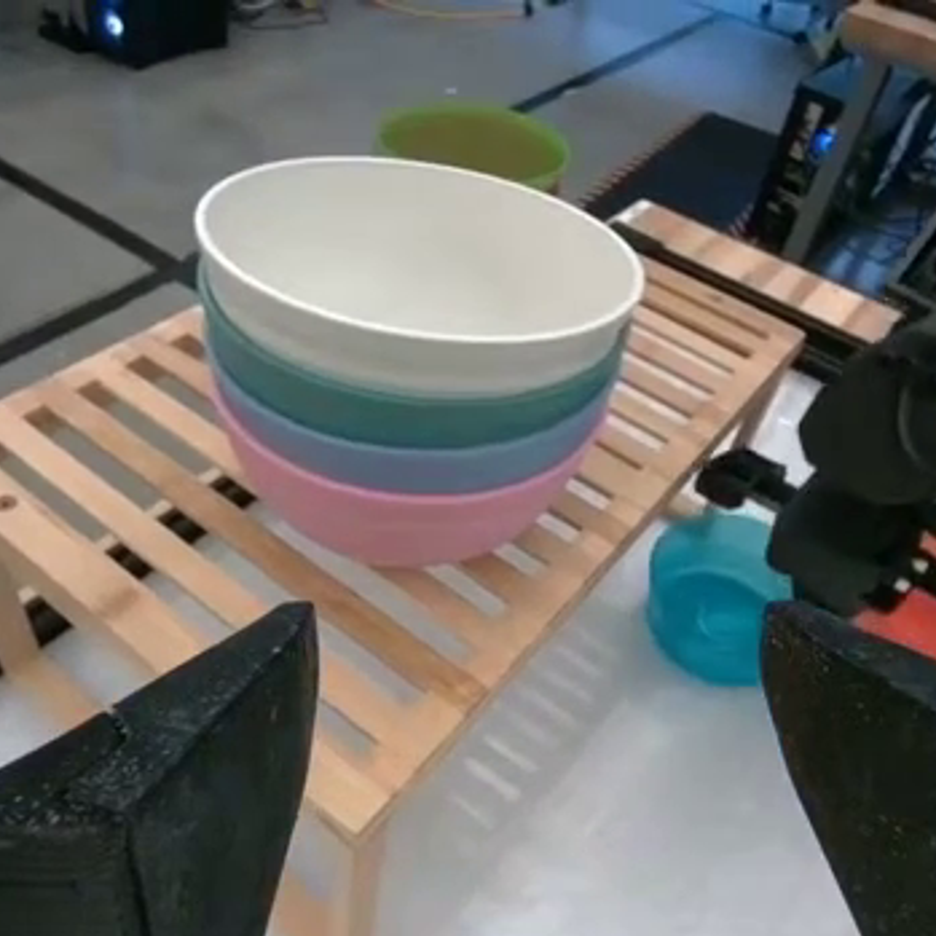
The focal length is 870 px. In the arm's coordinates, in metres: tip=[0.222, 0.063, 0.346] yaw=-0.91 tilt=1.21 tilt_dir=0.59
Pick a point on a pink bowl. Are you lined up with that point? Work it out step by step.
Pink bowl: pixel (382, 527)
Spot straight below the gripper: below the picture
Gap right in the picture ≈ -0.019 m
Gap up in the picture ≈ 0.143 m
Picture right, in the arm's axes = (cos(yaw), sin(yaw)) = (cos(-0.91), sin(-0.91)) = (0.614, -0.790)
Picture up, in the arm's axes = (-sin(yaw), cos(yaw)) = (0.790, 0.614)
Move = gap right × picture right + gap up × picture up = -0.019 × (0.614, -0.790) + 0.143 × (0.790, 0.614) = (0.101, 0.103) m
Goal = tip + move = (0.222, 0.063) + (0.101, 0.103) = (0.323, 0.166) m
Length of the move = √(0.101² + 0.103²) = 0.144 m
Lined up (within 0.02 m)? 0.144 ≥ 0.02, so no
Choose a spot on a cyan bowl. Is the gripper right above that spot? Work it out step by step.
Cyan bowl: pixel (358, 414)
Spot straight below the gripper: below the picture
Gap right in the picture ≈ -0.031 m
Gap up in the picture ≈ 0.138 m
Picture right, in the arm's axes = (cos(yaw), sin(yaw)) = (cos(-0.91), sin(-0.91)) = (0.614, -0.790)
Picture up, in the arm's axes = (-sin(yaw), cos(yaw)) = (0.790, 0.614)
Move = gap right × picture right + gap up × picture up = -0.031 × (0.614, -0.790) + 0.138 × (0.790, 0.614) = (0.090, 0.109) m
Goal = tip + move = (0.222, 0.063) + (0.090, 0.109) = (0.312, 0.172) m
Length of the move = √(0.090² + 0.109²) = 0.141 m
Lined up (within 0.02 m)? 0.141 ≥ 0.02, so no
